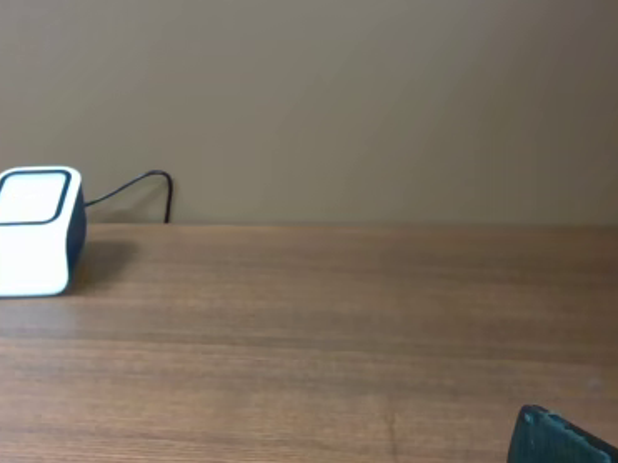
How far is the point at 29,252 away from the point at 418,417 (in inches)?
13.67

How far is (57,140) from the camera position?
58.9cm

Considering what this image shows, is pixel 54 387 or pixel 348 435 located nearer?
pixel 348 435

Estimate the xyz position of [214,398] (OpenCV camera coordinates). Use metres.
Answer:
(-0.066, 0.116, 0.368)

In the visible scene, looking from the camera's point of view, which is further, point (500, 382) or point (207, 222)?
point (207, 222)

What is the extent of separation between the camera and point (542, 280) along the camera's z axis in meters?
0.534

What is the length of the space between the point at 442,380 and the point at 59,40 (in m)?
0.493

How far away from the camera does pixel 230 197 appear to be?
629mm

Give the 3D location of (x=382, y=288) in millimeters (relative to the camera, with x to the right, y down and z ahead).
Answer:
(66, 53, 511)

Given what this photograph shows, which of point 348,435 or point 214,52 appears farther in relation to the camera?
point 214,52

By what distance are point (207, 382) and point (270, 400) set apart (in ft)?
0.162

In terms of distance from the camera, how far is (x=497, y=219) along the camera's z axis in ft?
2.152

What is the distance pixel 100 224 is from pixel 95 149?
0.091 m

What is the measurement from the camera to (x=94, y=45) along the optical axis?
21.55 inches

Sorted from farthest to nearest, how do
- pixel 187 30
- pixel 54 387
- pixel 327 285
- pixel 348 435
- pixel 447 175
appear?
pixel 447 175, pixel 187 30, pixel 327 285, pixel 54 387, pixel 348 435

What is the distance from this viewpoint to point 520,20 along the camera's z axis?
560 millimetres

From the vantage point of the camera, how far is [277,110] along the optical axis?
1.926 feet

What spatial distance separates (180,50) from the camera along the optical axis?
1.820 ft

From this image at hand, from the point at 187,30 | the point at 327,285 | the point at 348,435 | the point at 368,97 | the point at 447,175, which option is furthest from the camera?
the point at 447,175

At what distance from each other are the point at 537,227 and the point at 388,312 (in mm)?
269

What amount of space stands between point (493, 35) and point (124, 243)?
0.441m

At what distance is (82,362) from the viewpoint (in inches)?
15.54

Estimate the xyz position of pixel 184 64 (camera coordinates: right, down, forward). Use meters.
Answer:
(-0.133, -0.177, 0.561)
